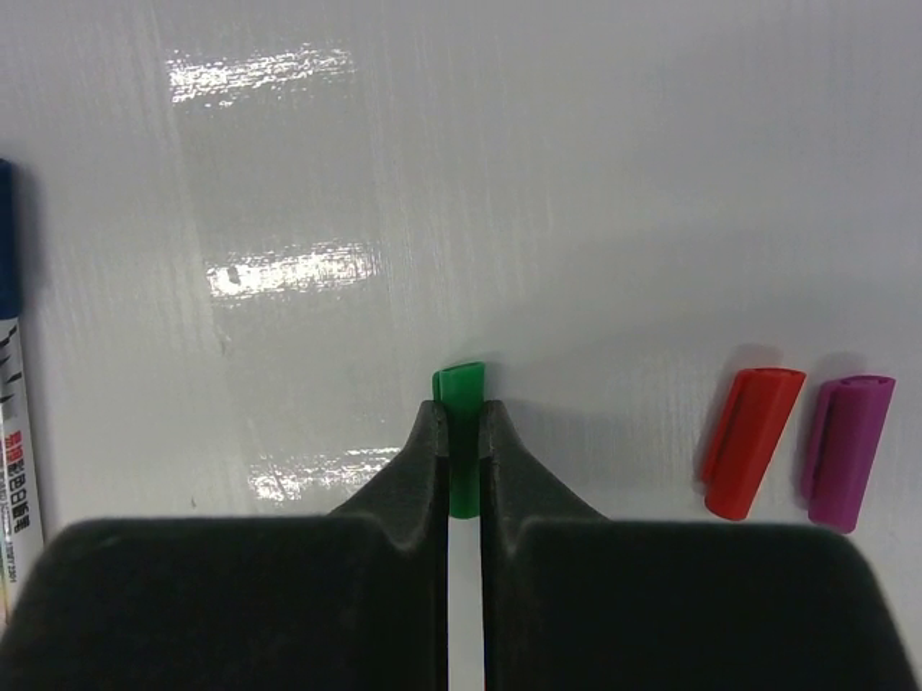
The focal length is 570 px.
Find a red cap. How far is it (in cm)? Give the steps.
Pixel: (764, 395)
Edges: (713, 513), (774, 368)
Apparent size = sqrt((774 - 713)**2 + (513 - 368)**2) = 157 px
Actual size ~ 4.1 cm
Distance = focal length * actual size / apparent size = 570 * 4.1 / 157 = 14.9 cm
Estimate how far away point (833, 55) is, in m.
0.128
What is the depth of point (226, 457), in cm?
16.0
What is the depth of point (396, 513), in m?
0.078
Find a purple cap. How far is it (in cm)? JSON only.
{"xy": [853, 403], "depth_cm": 13.7}
